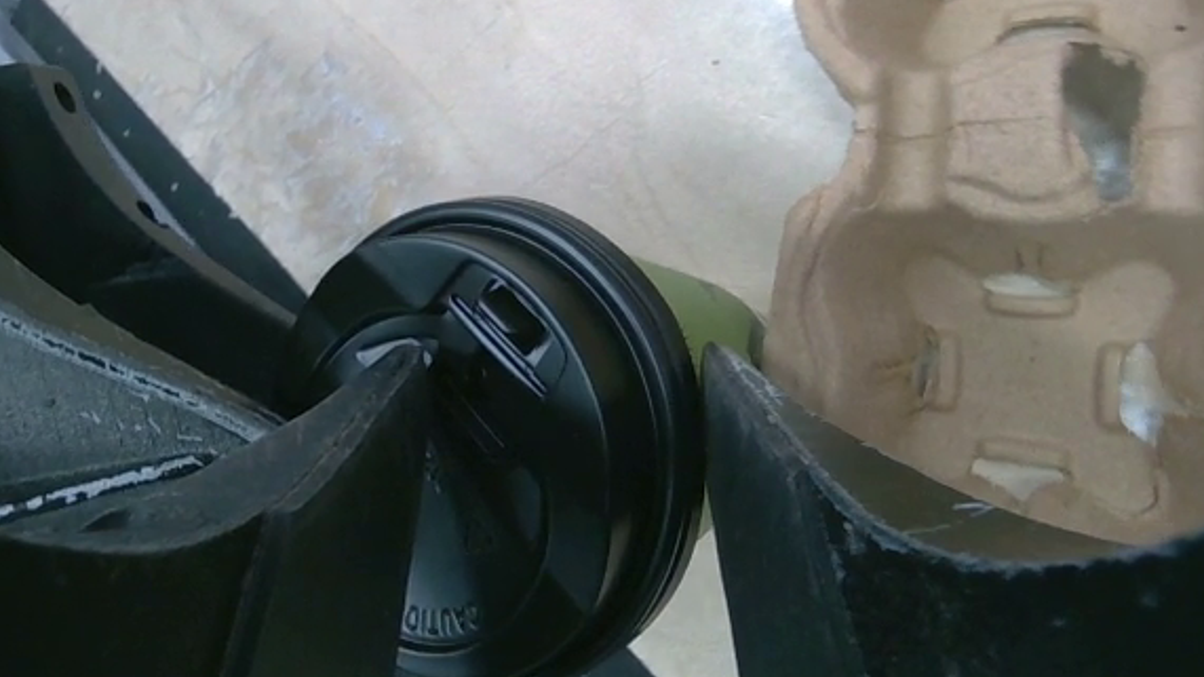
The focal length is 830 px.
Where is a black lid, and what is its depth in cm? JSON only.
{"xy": [564, 469], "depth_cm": 12.9}
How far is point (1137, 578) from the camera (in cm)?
4.0
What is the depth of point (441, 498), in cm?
14.2
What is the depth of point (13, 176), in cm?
18.0
